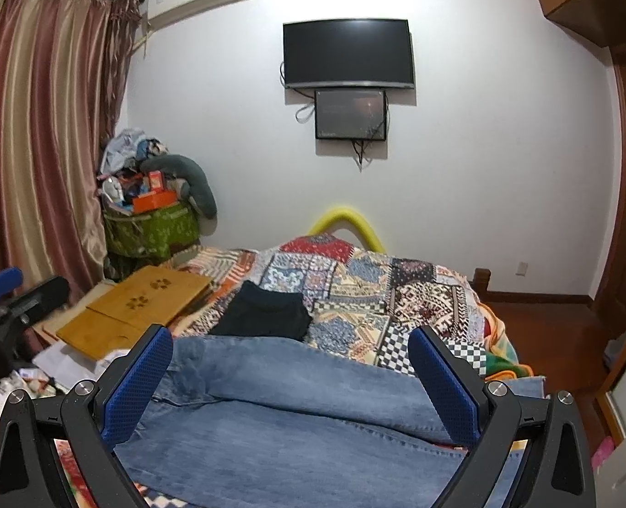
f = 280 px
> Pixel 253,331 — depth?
The camera is 58.9 centimetres from pixel 253,331.
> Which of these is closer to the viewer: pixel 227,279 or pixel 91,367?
Pretty sure it's pixel 91,367.
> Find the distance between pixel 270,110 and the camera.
Its depth is about 149.7 centimetres.
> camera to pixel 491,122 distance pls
Roughly 124.8 centimetres from the viewpoint.
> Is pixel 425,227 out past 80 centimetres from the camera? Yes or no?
Yes
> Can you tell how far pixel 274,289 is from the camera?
Pixel 274,289 sits about 81.8 centimetres away.
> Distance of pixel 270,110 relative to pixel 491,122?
About 130.3 centimetres, straight-line.
